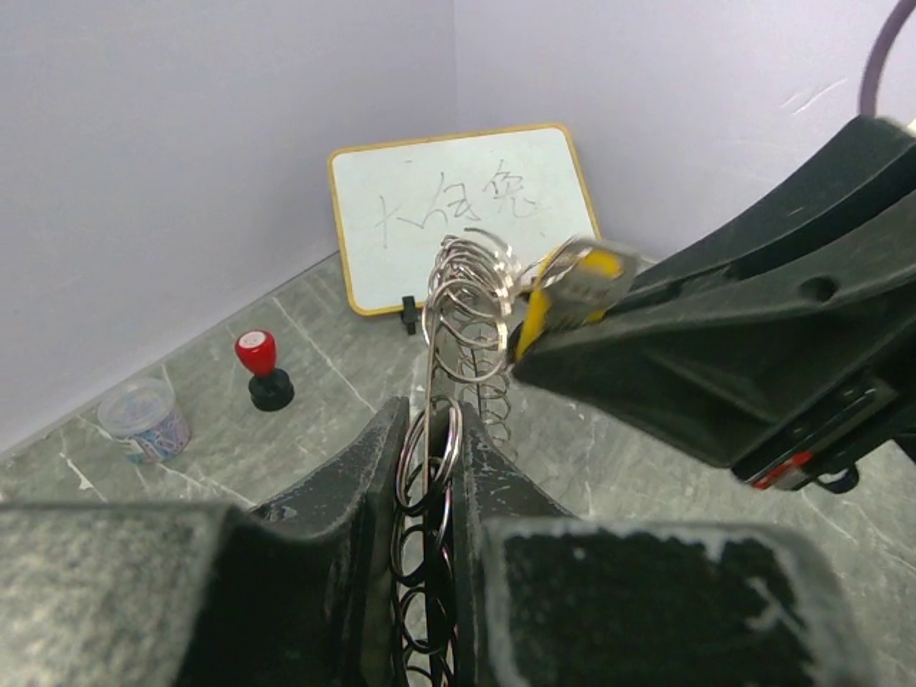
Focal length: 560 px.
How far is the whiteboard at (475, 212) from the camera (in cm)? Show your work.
Real size ≈ 29.8 cm
Endpoints: (338, 235), (586, 195)
Apparent size = √((586 - 338)² + (235 - 195)²) = 251 px
Distance from the camera = focal length × real size / apparent size = 560 × 29.8 / 251 = 66.5 cm
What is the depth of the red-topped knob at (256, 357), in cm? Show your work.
Real size ≈ 4.2 cm
Endpoints: (256, 329), (256, 375)
Apparent size = 375 - 329 = 46 px
Distance from the camera = focal length × real size / apparent size = 560 × 4.2 / 46 = 51.1 cm
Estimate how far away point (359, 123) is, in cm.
72.2
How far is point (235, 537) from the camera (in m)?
0.033
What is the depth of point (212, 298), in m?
0.660
